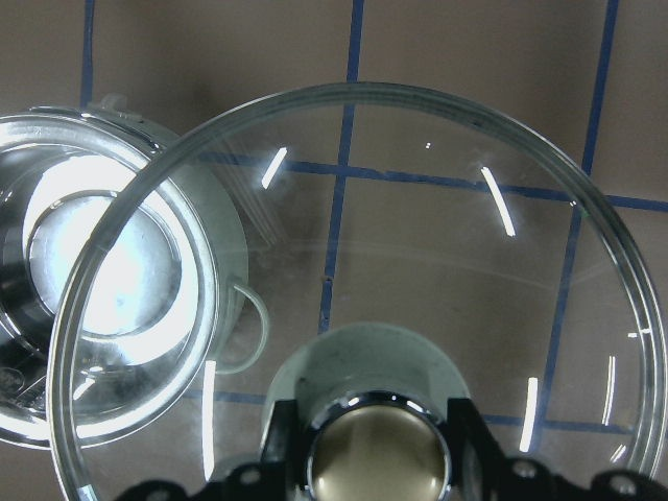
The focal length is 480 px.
[request] In this image, is the surface at (501, 473) over 0.045 m away from the camera?
[A] No
[B] Yes
[reply] B
[request] Of the surface at (646, 354) and the surface at (575, 394), which sits deeper in the scene?
[A] the surface at (575, 394)
[B] the surface at (646, 354)
[reply] A
[request] the depth at the surface at (517, 323)?
[A] 0.27 m
[B] 0.49 m
[C] 0.89 m
[reply] B
[request] Which is nearer to us in this shot, the surface at (22, 154) or the surface at (47, 282)?
[A] the surface at (47, 282)
[B] the surface at (22, 154)
[reply] B
[request] How far off is the surface at (633, 144) from whoever took this picture?
[A] 0.23 m
[B] 0.47 m
[C] 0.96 m
[D] 0.11 m
[reply] B
[request] I need the actual distance from the surface at (47, 282) to the surface at (575, 394), not the on-screen one.
[A] 1.08 m
[B] 0.53 m
[reply] B
[request] Based on this photo, what's the distance between the surface at (22, 154) and the surface at (501, 473)?
[A] 0.39 m
[B] 0.71 m
[reply] A
